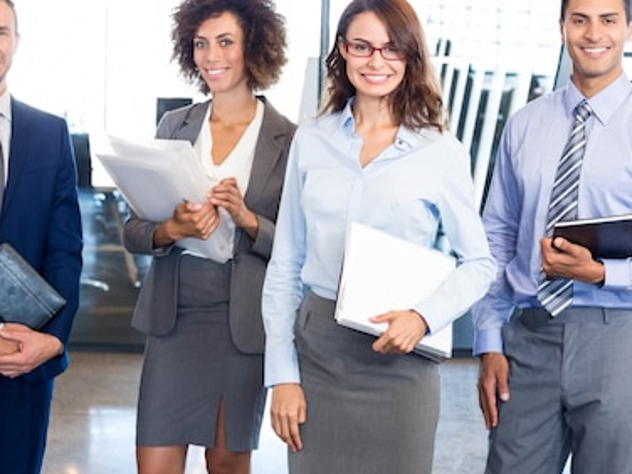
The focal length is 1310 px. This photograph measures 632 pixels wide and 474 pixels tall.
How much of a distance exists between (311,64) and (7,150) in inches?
147

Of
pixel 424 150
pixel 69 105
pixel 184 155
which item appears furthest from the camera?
pixel 69 105

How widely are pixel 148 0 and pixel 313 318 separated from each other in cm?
462

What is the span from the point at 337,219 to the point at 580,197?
1.93 ft

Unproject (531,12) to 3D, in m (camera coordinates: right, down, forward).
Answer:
(1.15, -1.20, 6.88)

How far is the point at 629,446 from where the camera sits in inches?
113

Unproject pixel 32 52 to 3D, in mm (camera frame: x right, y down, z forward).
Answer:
(-1510, -984, 7048)

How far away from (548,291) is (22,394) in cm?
138

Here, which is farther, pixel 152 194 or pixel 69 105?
pixel 69 105

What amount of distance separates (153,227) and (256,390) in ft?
1.72

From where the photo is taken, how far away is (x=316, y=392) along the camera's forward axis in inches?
109

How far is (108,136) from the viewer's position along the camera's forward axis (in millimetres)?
3205

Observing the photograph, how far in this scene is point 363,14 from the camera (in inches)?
106

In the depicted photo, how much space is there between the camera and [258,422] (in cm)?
360

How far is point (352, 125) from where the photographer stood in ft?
9.08

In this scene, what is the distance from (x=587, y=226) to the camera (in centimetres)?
275

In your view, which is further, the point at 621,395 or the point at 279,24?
the point at 279,24

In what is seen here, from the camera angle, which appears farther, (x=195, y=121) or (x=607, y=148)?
(x=195, y=121)

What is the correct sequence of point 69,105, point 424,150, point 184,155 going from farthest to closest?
point 69,105, point 184,155, point 424,150

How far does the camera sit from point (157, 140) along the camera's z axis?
327 centimetres

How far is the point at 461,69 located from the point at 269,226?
12.2ft

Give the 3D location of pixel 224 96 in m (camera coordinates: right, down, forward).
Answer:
(-0.25, -0.38, 3.54)

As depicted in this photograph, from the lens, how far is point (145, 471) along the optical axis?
354cm
